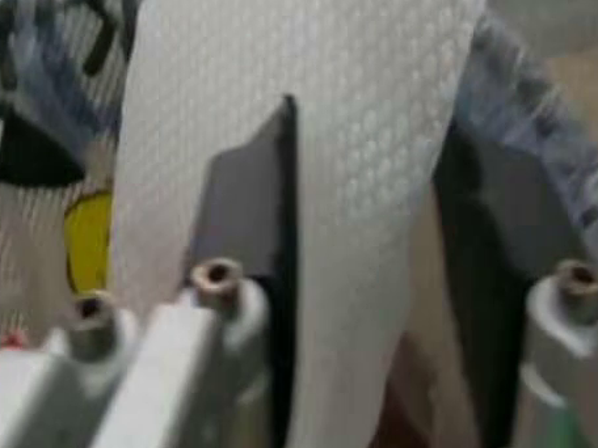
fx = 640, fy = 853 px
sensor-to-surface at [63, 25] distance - 0.237 meters.
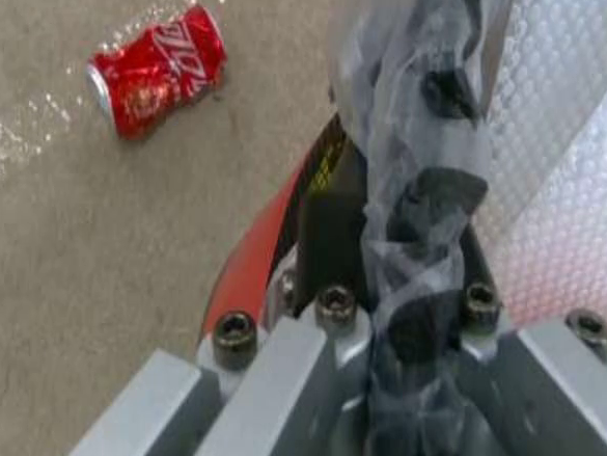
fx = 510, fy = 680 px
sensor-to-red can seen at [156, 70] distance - 0.481 meters.
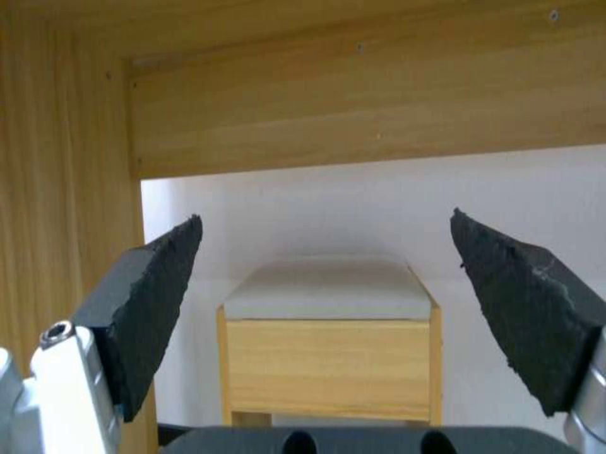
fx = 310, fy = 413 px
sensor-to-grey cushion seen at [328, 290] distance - 0.487 meters.
